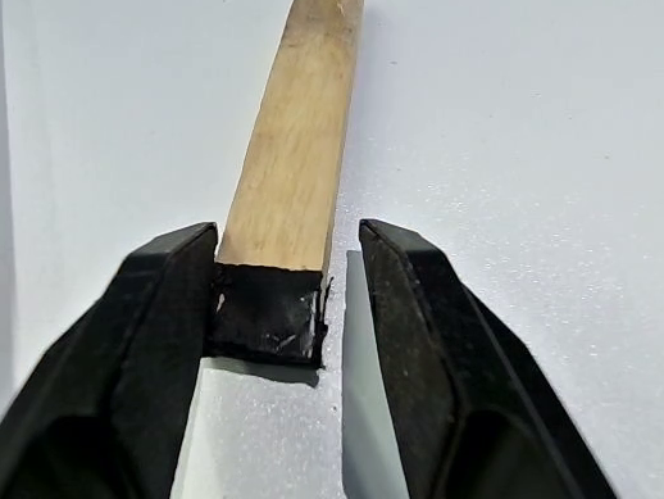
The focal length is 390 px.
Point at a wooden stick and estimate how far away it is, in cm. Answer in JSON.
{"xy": [280, 222], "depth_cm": 10.0}
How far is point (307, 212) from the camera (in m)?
0.101
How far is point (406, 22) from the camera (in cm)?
15.5
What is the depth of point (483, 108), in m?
0.132
